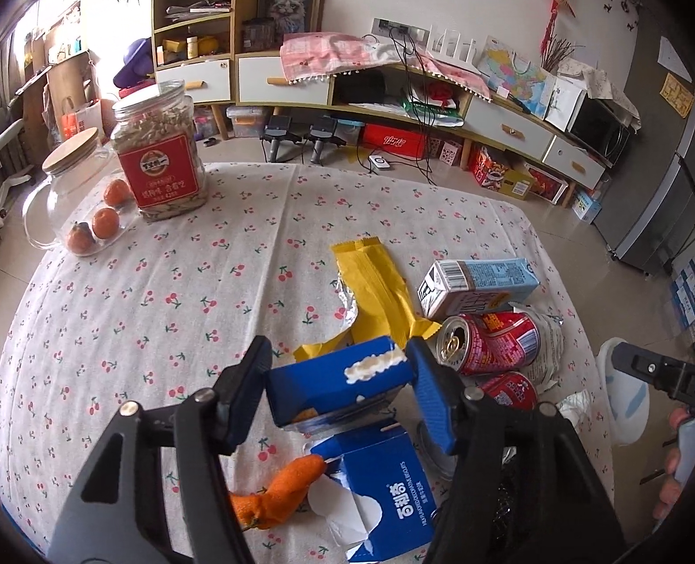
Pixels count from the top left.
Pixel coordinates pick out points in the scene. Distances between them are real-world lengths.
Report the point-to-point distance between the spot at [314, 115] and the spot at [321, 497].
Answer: Roughly 115.7cm in a straight line.
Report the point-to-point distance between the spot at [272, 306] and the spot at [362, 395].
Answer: Roughly 14.4cm in a straight line.
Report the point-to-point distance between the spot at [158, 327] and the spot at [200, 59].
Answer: Roughly 110.2cm in a straight line.
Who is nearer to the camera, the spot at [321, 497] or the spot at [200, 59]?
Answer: I'd say the spot at [321, 497].
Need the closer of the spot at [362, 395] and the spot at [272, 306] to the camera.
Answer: Going with the spot at [362, 395].
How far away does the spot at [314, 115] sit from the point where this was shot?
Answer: 94.8cm from the camera.
